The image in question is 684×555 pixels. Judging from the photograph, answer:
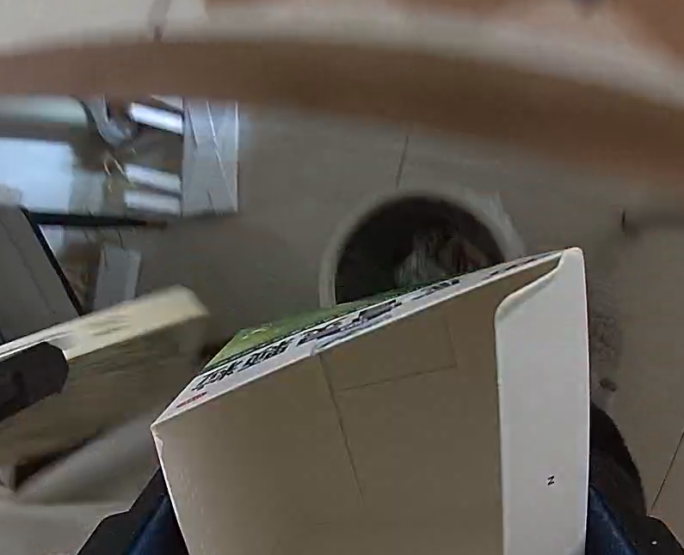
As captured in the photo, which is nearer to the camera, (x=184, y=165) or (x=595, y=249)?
(x=595, y=249)

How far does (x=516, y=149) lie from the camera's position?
0.136 metres

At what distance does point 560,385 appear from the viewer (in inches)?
3.08

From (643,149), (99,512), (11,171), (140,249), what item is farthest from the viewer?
(140,249)

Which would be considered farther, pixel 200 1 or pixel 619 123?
pixel 200 1

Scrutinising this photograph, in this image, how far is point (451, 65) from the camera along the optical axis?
13.7cm

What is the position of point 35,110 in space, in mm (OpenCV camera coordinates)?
(-618, -344, 899)

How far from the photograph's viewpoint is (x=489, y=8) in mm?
132

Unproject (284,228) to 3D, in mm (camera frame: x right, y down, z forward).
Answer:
(-109, -93, 991)

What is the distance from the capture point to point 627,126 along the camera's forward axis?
11.9cm

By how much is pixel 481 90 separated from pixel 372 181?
79.1 cm

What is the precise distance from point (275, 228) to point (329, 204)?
0.120m

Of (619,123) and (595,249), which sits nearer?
(619,123)

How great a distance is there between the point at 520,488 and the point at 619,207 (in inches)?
31.35

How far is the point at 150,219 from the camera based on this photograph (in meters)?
1.072

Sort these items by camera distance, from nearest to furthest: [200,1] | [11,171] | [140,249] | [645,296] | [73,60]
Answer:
[200,1], [73,60], [645,296], [11,171], [140,249]

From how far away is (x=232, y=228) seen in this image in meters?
1.040

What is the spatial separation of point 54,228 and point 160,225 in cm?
29.5

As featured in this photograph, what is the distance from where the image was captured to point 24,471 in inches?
22.89

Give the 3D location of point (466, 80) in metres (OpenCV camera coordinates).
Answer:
(0.033, -0.055, 0.136)

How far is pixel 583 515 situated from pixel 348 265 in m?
0.617

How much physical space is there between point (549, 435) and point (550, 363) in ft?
0.040

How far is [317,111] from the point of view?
0.159 m
